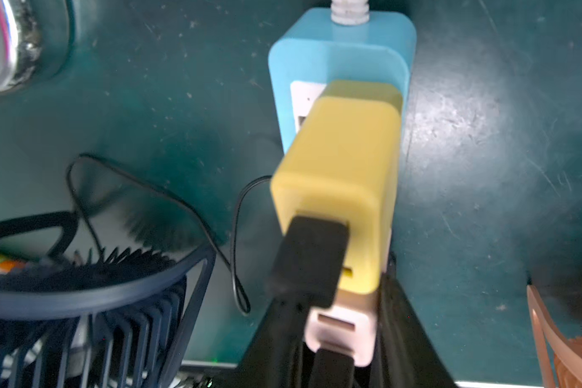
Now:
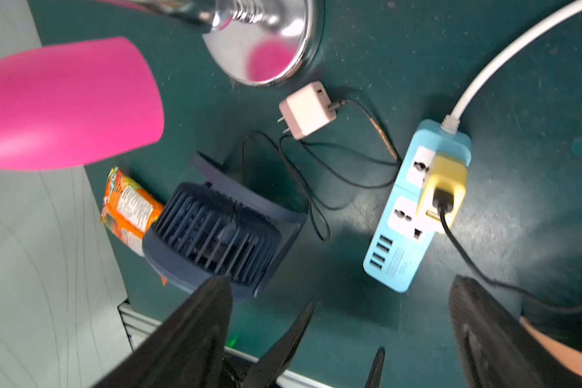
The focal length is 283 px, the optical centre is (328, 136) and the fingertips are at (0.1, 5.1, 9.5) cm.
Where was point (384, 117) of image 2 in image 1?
[238, 59]
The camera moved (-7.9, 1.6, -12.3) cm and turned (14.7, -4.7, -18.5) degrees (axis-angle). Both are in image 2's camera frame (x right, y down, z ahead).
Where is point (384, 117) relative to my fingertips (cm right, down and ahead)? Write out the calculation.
Same point in image 1: (238, 59)
Lens distortion: small
With the camera's turn undone = (238, 59) rotated by (-14.7, 4.7, 18.5) degrees = (282, 114)
Shift in x = 282 - 384 = -102 px
Pixels from centre = 282 - 328 = -46 px
Depth = (focal length * move right - pixels from centre * move ahead) / shift = (283 * (-7.9) - (-46) * (-12.3)) / (-102) = (-2235.7 - 565.8) / (-102) = -2801.5 / (-102) = 27.5 cm
Right of the camera = (x - centre x) * depth / focal length = (384 - 328) * 27.5 / 283 = 5.4 cm
Down from the camera = (y - centre y) * depth / focal length = (117 - 136) * 27.5 / 283 = -1.8 cm
From the fingertips = (right, down, depth) - fingertips = (5.4, -1.8, 27.5) - (0.1, 5.1, 9.5) = (5.3, -6.9, 18.0) cm
Between the fingers? no
